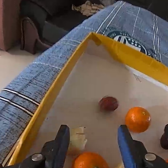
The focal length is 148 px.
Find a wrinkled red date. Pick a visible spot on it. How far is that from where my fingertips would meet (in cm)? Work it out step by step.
Where the fingertips would meet: at (93, 128), depth ≈ 13.1 cm
Wrinkled red date: at (108, 103), depth ≈ 18.9 cm
Ahead = object depth − fingertip depth = 18.9 − 13.1 = 5.8 cm
Right of the fingertips ≈ 1.9 cm
Down from the fingertips ≈ -1.7 cm
Straight-line distance = √(ahead² + right² + down²) = √(5.8² + 1.9² + (-1.7)²) = 6.3 cm
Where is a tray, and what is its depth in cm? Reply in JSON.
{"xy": [143, 60], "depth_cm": 24.9}
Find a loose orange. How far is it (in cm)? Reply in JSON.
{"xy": [137, 119], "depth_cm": 17.6}
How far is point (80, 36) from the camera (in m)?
0.291
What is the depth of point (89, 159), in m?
0.126
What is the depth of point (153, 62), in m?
0.247
